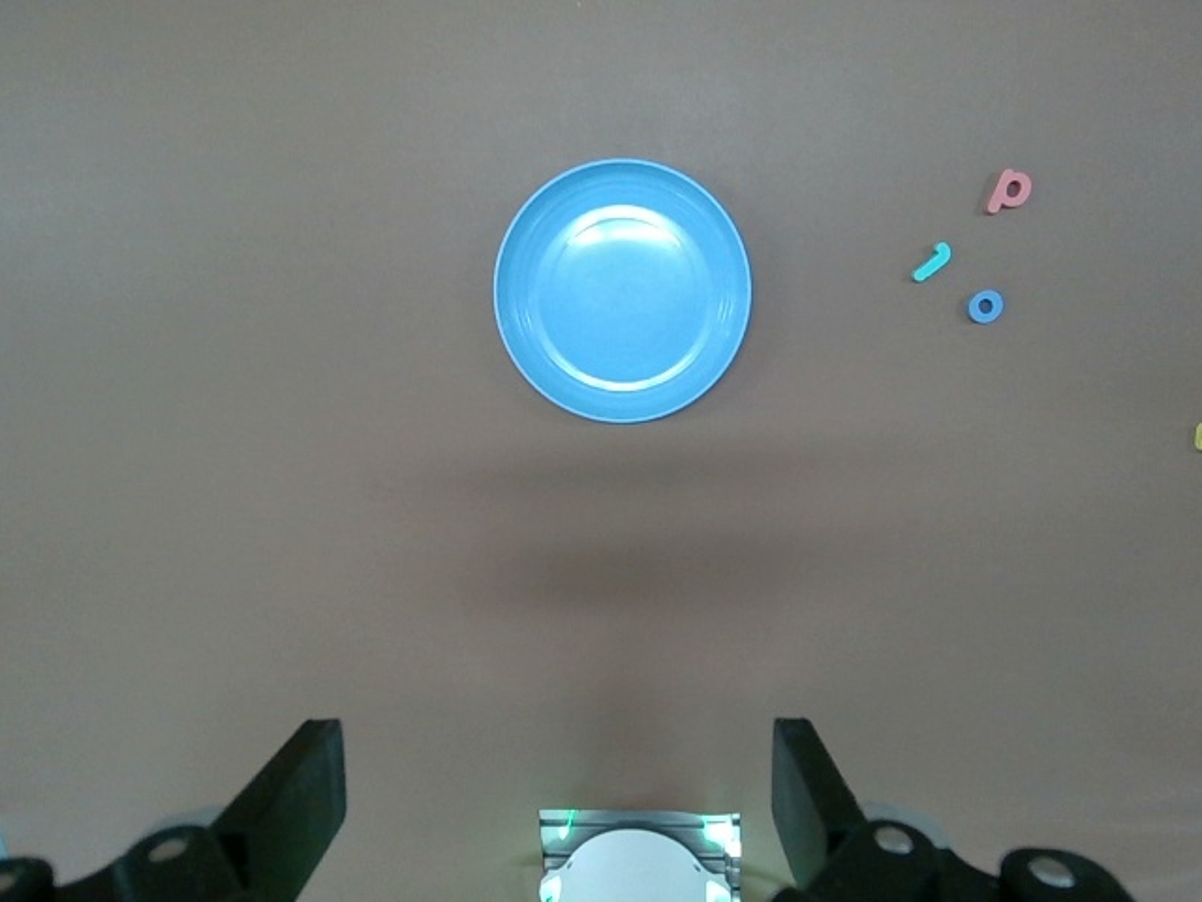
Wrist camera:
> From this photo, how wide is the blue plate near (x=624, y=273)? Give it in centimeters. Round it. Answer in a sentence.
The breadth of the blue plate near (x=624, y=273) is about 20 centimetres.
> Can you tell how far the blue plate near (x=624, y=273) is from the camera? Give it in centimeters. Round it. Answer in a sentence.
The z-distance from the camera to the blue plate near (x=624, y=273) is 57 centimetres.
